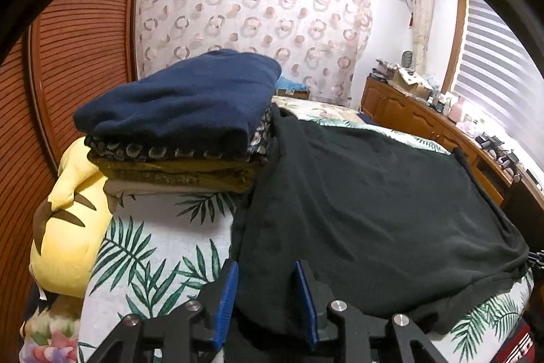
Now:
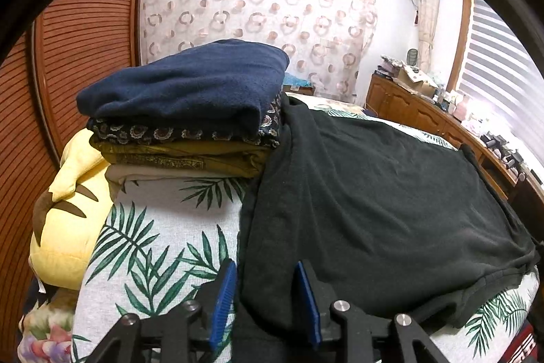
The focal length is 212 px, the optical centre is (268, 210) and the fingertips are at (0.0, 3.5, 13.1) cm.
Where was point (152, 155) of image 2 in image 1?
[148, 172]
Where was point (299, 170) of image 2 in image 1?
[288, 181]
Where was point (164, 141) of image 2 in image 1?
[158, 159]
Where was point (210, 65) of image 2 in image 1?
[201, 82]
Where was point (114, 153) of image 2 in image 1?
[112, 168]
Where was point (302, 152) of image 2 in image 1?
[292, 164]
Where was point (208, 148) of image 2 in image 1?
[200, 165]
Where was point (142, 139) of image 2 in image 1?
[138, 157]
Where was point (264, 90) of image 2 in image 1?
[252, 110]
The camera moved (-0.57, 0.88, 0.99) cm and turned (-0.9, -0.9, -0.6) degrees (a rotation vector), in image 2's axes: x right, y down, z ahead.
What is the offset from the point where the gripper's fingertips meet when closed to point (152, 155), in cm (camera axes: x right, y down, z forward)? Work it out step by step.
Same point in image 1: (148, 172)
Lens distortion: too large to triangulate
Depth ≈ 15.8 cm
Right of the camera ≈ -9.9 cm
Down from the camera ≈ -4.7 cm
From the fingertips = (right, down, depth) - fingertips = (-9.9, -4.7, 15.8) - (0.0, 3.5, 13.1) = (-9.9, -8.2, 2.7) cm
Between the fingers? no
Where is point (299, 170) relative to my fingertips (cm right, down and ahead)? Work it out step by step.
Same point in image 1: (288, 181)
Lens distortion: small
With the camera's turn undone = (288, 181) rotated by (0.9, 0.9, 0.6) degrees = (292, 178)
Shift in y = 178 - 170 = 8 px, too small to triangulate
Depth ≈ 15.5 cm
Right of the camera = (x - centre x) * depth / focal length = (299 - 268) * 15.5 / 212 = 2.3 cm
Down from the camera = (y - centre y) * depth / focal length = (170 - 210) * 15.5 / 212 = -2.9 cm
From the fingertips = (right, down, depth) - fingertips = (2.3, -2.9, 15.5) - (0.0, 3.5, 13.1) = (2.3, -6.4, 2.4) cm
Between the fingers? no
